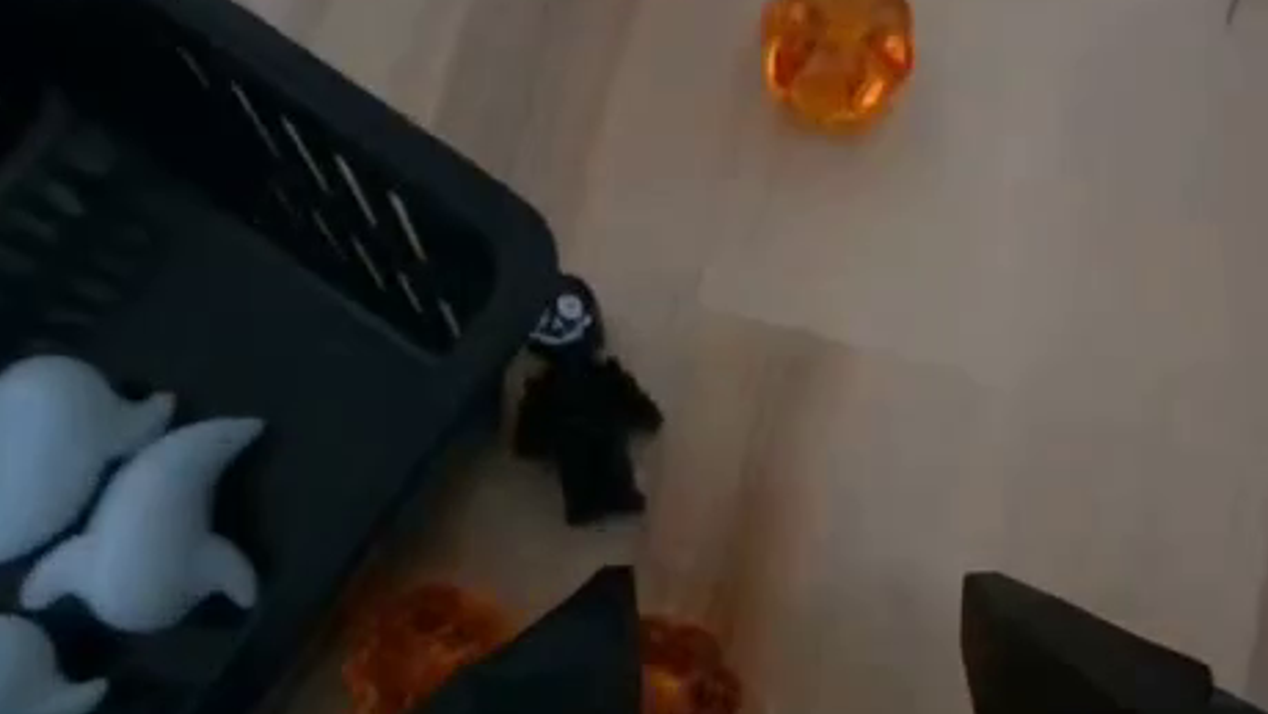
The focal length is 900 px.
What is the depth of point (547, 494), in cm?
13.2
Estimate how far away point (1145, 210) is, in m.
0.14
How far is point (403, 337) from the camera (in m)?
0.13
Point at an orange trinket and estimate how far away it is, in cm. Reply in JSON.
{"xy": [687, 687], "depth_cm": 12.5}
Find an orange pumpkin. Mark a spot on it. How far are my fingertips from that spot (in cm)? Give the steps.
Where the fingertips would meet: at (828, 620), depth ≈ 11.0 cm
Orange pumpkin: at (836, 45), depth ≈ 13.6 cm
Ahead = object depth - fingertip depth = 13.6 - 11.0 = 2.6 cm
Right of the fingertips ≈ 0.4 cm
Down from the fingertips ≈ -8.3 cm
Straight-line distance = sqrt(ahead^2 + right^2 + down^2) = sqrt(2.6^2 + 0.4^2 + (-8.3)^2) = 8.7 cm
